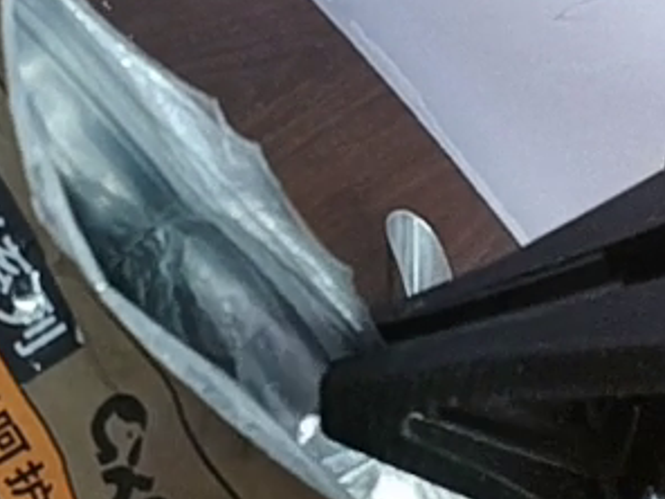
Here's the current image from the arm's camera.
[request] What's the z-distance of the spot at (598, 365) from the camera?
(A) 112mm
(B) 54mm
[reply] A
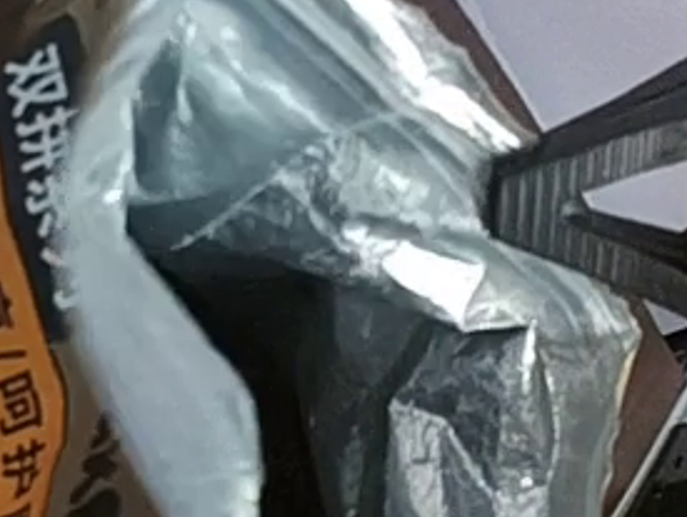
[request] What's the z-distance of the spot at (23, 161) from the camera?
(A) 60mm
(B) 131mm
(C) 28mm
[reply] B
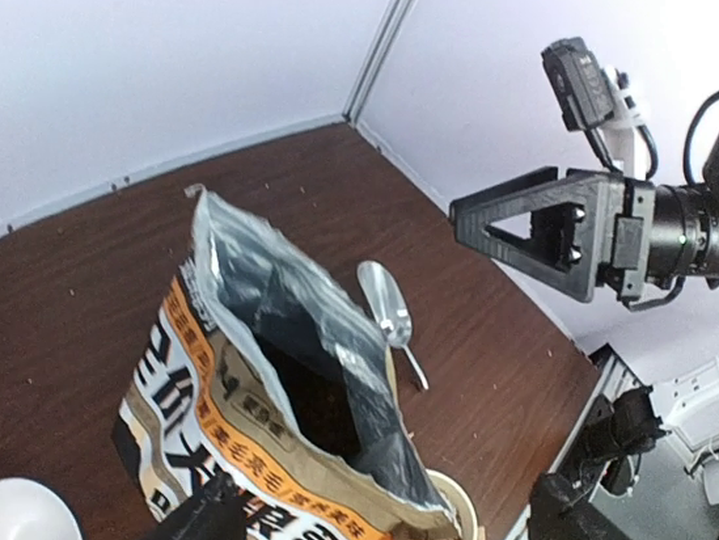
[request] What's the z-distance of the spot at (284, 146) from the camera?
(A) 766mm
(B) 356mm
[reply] A
